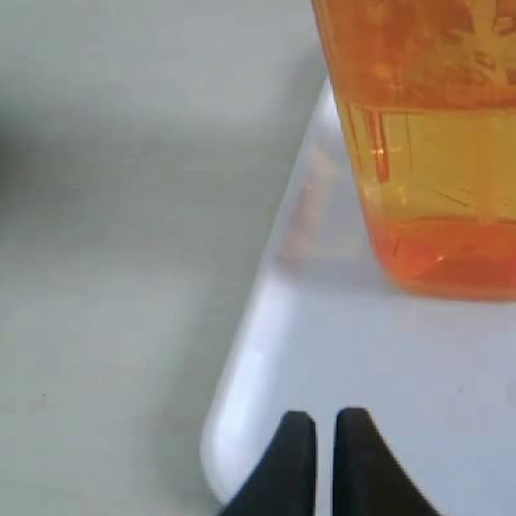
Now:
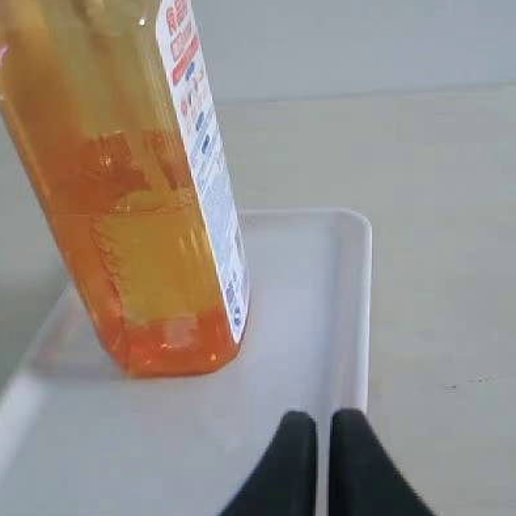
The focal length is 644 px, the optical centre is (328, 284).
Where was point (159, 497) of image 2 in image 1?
[465, 491]
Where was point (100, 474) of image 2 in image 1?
[382, 438]
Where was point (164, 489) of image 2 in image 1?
[471, 480]
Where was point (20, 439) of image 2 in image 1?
[276, 365]
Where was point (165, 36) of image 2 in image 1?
out of view
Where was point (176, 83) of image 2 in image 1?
out of view
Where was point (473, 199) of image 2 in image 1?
out of view
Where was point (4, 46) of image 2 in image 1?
out of view
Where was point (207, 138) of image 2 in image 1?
out of view
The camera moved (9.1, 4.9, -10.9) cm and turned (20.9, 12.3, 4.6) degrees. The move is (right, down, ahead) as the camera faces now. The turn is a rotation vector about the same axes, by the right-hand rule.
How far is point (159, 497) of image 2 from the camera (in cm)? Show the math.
Same point in image 1: (465, 491)
Lens distortion: small
Without the rotation = (465, 491) rotated by (-20.9, -12.3, -4.6) degrees = (367, 780)
Disparity in y = 780 - 497 = 283 px
Pixels from centre = 780 - 284 = 496 px
Depth = (focal length * move down - pixels from centre * move ahead) / disparity = (644 * 4.9 - 496 * (-10.9)) / 283 = (3155.6 - (-5406.4)) / 283 = 8562 / 283 = 30.3 cm
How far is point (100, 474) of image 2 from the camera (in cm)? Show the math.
Same point in image 1: (382, 438)
Lens distortion: small
Without the rotation = (382, 438) rotated by (-20.9, -12.3, -4.6) degrees = (264, 726)
Disparity in y = 726 - 474 = 252 px
Pixels from centre = 726 - 284 = 442 px
Depth = (focal length * move down - pixels from centre * move ahead) / disparity = (644 * 4.9 - 442 * (-10.9)) / 252 = (3155.6 - (-4817.8)) / 252 = 7973.4 / 252 = 31.6 cm
